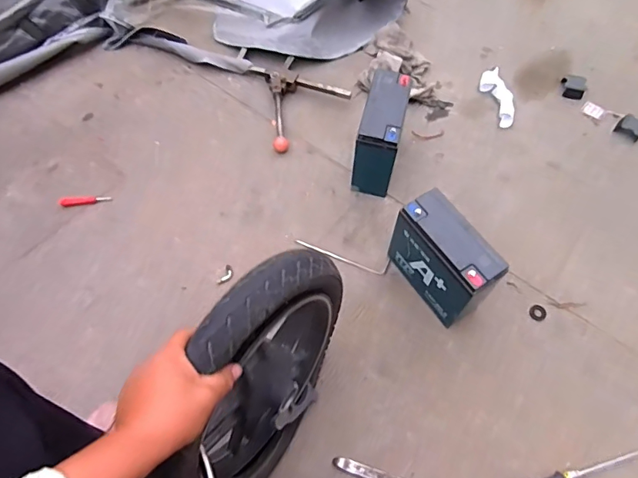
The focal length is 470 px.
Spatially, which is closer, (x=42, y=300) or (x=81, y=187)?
(x=42, y=300)

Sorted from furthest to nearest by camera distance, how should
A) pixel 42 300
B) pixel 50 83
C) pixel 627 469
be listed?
pixel 50 83 → pixel 42 300 → pixel 627 469

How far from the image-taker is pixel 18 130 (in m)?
0.99

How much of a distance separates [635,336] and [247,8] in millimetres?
1097

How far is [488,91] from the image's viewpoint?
110.0 centimetres

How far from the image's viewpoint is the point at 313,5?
3.572ft

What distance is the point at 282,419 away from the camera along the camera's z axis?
25.58 inches

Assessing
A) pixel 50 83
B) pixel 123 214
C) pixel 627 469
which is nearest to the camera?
pixel 627 469

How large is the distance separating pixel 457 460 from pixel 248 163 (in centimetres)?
66.8

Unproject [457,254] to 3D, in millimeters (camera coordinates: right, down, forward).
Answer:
(212, 24, 706)

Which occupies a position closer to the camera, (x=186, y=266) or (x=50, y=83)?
(x=186, y=266)

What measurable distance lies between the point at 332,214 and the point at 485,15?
0.76 meters

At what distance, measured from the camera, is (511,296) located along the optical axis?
0.85 m

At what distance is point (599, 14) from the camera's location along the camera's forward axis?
1.24 metres

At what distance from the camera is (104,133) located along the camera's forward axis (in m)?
1.02

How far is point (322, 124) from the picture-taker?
3.490 ft

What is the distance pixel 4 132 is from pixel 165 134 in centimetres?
31.1

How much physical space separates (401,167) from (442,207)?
0.869ft

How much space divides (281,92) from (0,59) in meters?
0.59

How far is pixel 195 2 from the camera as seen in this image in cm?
120.1

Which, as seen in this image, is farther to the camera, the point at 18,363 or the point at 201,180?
the point at 201,180

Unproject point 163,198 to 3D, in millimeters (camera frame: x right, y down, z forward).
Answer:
(-305, -80, 943)

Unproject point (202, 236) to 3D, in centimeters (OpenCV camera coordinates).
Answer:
(-21.8, -0.5, 90.3)
